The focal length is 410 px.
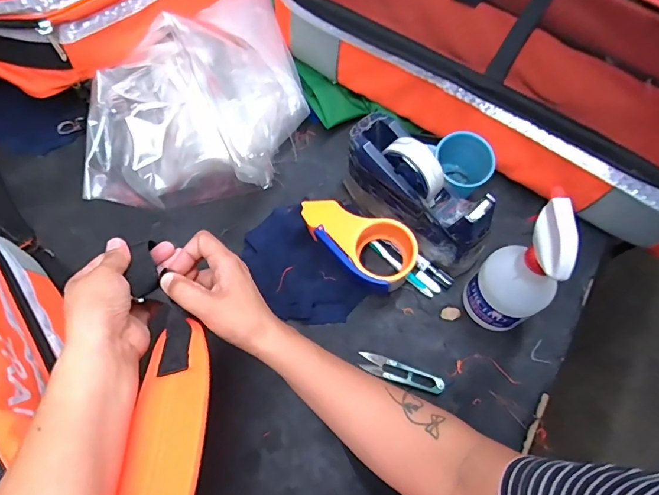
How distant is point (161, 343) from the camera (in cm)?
33.8

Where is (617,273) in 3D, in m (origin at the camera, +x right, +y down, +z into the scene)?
(0.953, 0.088, 1.348)

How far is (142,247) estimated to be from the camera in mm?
357

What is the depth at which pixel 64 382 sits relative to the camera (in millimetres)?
252

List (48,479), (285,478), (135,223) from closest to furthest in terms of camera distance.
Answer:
(48,479)
(285,478)
(135,223)

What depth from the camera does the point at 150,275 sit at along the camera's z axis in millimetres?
353

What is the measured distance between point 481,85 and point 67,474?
55.6cm

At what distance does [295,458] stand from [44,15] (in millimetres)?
594

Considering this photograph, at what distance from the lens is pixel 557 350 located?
0.499 metres

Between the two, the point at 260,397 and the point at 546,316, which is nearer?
the point at 260,397

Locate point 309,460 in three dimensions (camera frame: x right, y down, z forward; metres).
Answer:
(-0.022, 0.240, 0.452)

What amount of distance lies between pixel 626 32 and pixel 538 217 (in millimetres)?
482

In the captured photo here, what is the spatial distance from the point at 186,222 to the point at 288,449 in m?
0.332

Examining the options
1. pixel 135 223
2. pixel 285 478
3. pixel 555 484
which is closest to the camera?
pixel 555 484

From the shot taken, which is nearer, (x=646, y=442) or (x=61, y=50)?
(x=61, y=50)

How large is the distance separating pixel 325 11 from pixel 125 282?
44.9cm

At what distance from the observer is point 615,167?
0.499 metres

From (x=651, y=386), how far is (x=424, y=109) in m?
1.292

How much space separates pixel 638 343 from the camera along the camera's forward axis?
1.325 meters

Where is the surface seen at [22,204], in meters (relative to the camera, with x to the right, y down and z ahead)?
(-0.433, -0.060, 0.585)

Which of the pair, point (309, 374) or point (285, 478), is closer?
point (309, 374)

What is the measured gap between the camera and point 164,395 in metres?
0.299

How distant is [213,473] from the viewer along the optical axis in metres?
0.426
